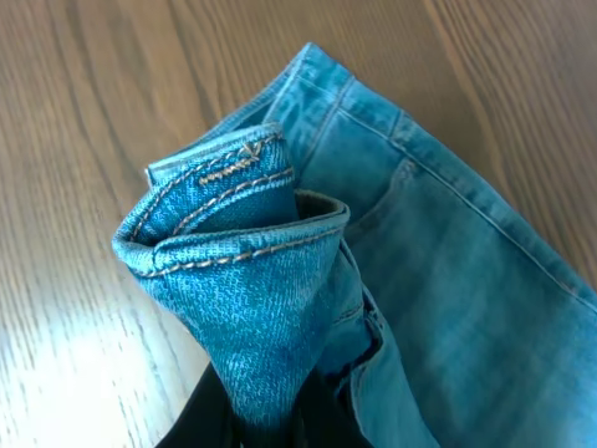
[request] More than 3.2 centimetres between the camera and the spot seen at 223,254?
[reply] Yes
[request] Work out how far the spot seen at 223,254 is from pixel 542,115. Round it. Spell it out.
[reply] Thirty-three centimetres
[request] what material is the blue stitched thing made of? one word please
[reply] denim
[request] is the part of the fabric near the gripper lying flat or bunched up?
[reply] it's bunched up and folded over on itself.
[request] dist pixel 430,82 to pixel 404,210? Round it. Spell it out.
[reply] Ten centimetres
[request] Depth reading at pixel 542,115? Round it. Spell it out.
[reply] Thirty-two centimetres
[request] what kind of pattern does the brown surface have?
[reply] it has a streaky wood grain pattern.
